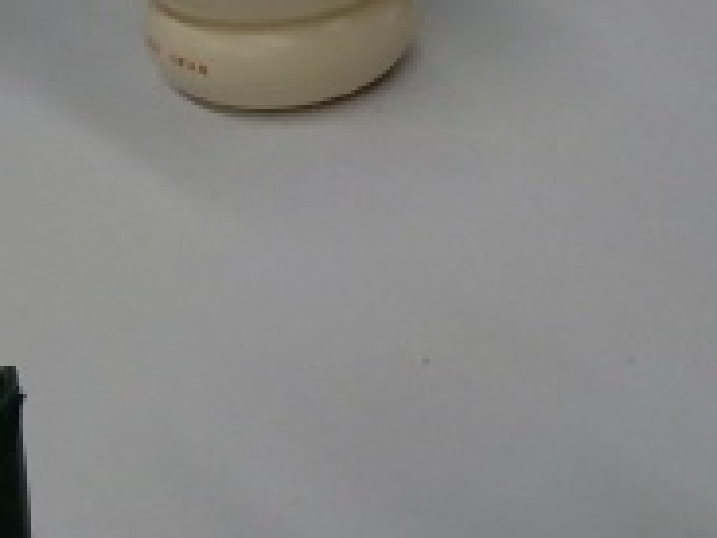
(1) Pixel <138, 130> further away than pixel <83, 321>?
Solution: yes
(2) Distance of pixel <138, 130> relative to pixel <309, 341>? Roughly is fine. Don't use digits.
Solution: thirteen centimetres
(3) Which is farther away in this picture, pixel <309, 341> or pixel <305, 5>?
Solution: pixel <305, 5>
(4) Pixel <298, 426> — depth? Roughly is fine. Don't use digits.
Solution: twenty centimetres
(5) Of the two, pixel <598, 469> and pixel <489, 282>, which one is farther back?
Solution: pixel <489, 282>
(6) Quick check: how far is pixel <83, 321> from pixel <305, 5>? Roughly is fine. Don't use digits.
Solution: thirteen centimetres
